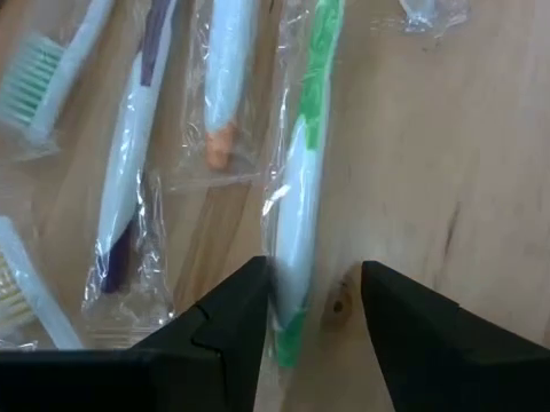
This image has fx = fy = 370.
1. I need the actual distance from the spot at (328, 33) to the spot at (485, 372), not the on-screen one. [centimeters] Roughly is fine. Format: JSON
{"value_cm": 10}
2. Could you estimate how far the spot at (328, 33) is from the camera (centimeters)? Roughly is fine. Format: JSON
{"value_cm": 11}
3. ok so the spot at (295, 157) and the spot at (485, 372), which one is further away from the camera in this shot
Format: JSON
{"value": "spot at (295, 157)"}
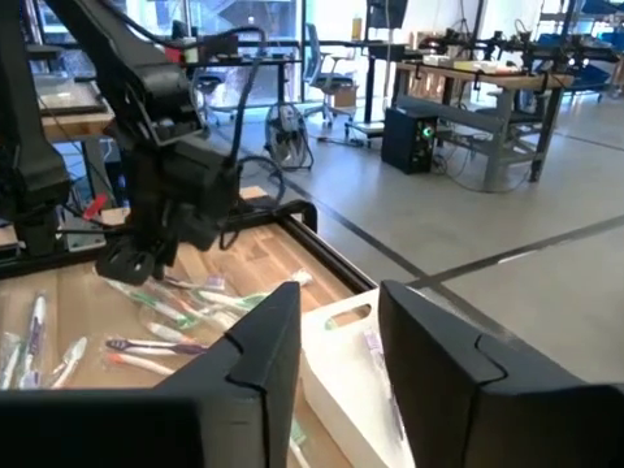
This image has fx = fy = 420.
4. I need the actual distance from the spot at (615, 317) to the spot at (558, 81), not the on-screen one. [centimeters] Roughly is fine. Format: JSON
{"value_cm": 190}
5. Could you estimate how far the spot at (255, 404) is from the camera (centimeters)? Roughly is fine. Format: JSON
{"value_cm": 5}
6. ok so the spot at (525, 276) and the spot at (558, 81), which one is further away from the camera in this shot
Format: JSON
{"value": "spot at (558, 81)"}
